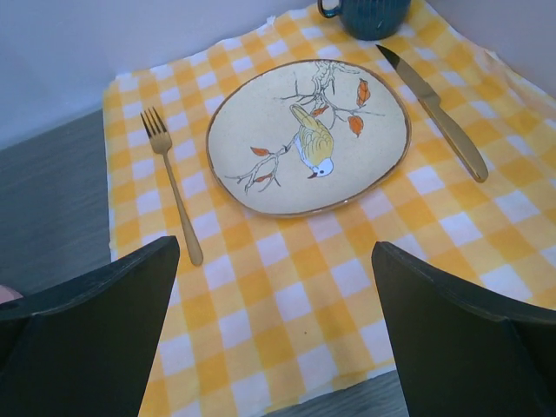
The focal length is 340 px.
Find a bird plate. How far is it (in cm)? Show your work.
Position in the image: (315, 130)
Opposite edges: (219, 183), (392, 90)
Apparent size = √((392 - 219)² + (183 - 90)²) = 196 px
Actual size ≈ 20.1 cm
Depth = focal length · actual size / apparent size = 340 · 20.1 / 196 = 34.9 cm
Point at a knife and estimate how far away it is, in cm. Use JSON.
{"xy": [458, 139], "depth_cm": 31.8}
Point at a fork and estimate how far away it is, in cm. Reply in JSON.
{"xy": [157, 132], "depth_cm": 40.3}
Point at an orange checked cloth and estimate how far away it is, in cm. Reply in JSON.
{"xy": [273, 326], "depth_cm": 26.3}
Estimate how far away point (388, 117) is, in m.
0.334
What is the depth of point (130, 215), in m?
0.347
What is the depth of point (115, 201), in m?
0.362
